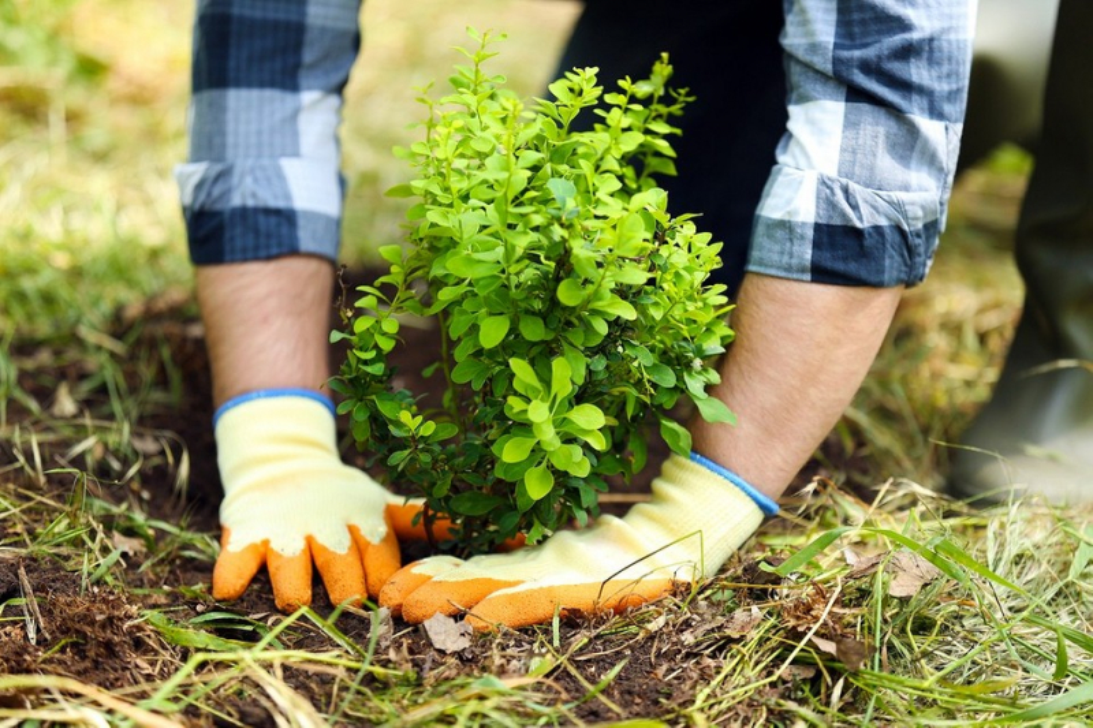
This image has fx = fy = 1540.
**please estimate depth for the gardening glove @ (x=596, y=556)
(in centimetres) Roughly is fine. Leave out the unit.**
92

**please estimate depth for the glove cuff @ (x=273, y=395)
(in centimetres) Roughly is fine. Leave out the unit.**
105

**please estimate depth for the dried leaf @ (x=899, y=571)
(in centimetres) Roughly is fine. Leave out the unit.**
90

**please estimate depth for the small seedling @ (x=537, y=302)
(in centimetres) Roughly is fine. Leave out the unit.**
84

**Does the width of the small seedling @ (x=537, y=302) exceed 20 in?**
No.

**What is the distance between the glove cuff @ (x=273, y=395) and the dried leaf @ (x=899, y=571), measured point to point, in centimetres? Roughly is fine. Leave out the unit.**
43

